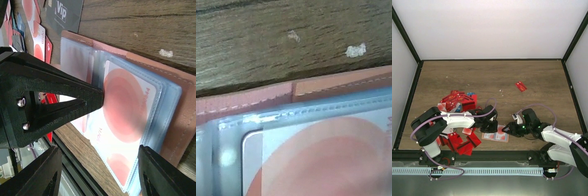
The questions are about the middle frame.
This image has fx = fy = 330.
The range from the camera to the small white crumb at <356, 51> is 10.7 cm.
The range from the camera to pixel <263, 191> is 9.0 cm.
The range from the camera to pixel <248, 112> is 8.4 cm.
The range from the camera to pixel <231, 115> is 8.1 cm.
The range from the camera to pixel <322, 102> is 9.6 cm.
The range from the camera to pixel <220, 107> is 7.9 cm.
